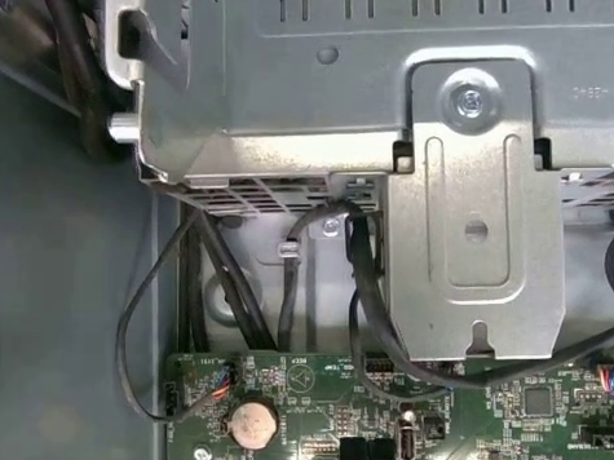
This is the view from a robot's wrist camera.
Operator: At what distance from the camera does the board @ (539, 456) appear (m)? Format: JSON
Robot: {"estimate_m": 0.21}
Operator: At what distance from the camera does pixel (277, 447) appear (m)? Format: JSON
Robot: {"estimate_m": 0.22}
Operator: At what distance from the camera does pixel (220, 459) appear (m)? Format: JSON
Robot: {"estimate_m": 0.22}
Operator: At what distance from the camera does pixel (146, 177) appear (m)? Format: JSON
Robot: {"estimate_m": 0.16}
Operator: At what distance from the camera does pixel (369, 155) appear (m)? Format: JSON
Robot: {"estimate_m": 0.15}
